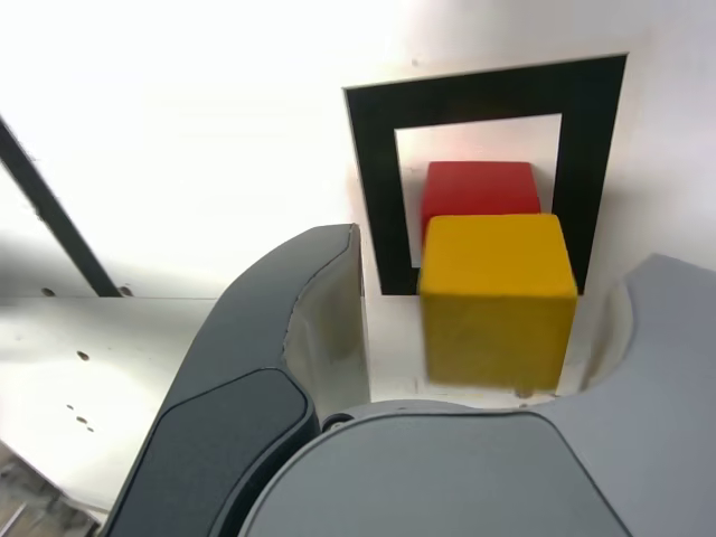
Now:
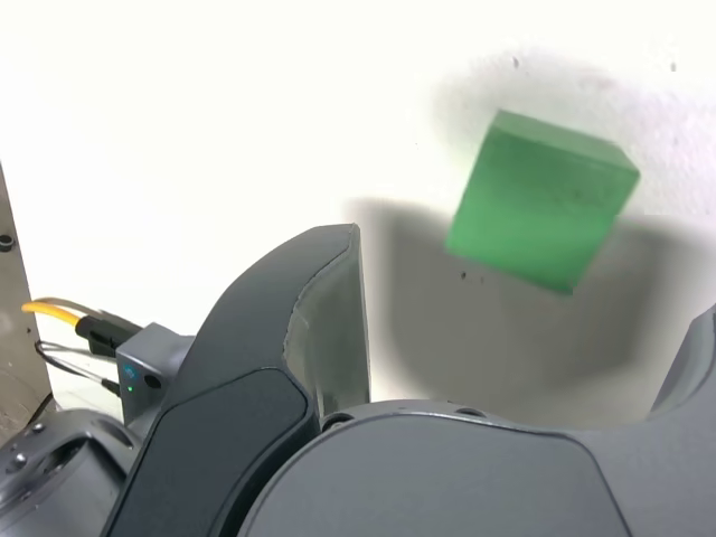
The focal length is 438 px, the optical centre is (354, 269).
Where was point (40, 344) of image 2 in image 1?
out of view
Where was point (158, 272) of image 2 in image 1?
out of view
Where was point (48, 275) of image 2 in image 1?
out of view
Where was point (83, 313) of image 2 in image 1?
out of view
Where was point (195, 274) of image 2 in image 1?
out of view
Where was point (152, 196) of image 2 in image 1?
out of view
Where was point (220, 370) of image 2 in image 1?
on the gripper
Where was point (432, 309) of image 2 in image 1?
out of view
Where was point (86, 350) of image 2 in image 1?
out of view
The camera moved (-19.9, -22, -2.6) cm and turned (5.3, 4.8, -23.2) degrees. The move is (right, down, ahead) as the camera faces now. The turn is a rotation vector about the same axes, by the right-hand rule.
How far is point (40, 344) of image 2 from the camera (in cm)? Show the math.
Match in image 1: out of view, so can't triangulate
Depth ≈ 33.0 cm
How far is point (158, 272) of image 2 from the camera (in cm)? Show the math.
Match in image 1: out of view, so can't triangulate
Depth ≈ 24.8 cm
